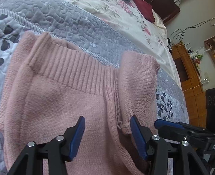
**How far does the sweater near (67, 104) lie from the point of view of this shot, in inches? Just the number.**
5.7

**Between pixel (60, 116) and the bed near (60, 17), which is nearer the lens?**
pixel (60, 116)

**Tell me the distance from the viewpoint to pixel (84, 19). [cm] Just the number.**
24.7

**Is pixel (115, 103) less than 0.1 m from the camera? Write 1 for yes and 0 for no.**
0

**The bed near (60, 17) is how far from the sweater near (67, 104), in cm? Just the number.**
21.0

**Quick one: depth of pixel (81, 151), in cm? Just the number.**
13.1

